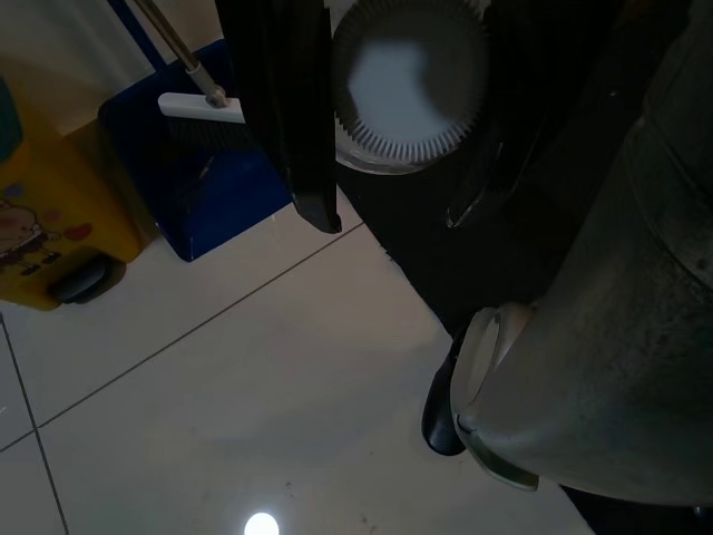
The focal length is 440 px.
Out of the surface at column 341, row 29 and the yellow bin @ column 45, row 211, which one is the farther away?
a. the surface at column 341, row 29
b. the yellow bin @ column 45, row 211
b
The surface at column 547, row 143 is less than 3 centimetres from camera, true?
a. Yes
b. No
b
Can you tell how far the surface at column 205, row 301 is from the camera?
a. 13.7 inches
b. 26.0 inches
b
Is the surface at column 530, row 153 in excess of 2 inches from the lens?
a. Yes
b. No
a
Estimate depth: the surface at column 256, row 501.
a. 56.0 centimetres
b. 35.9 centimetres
a
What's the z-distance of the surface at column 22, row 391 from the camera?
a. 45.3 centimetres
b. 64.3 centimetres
b
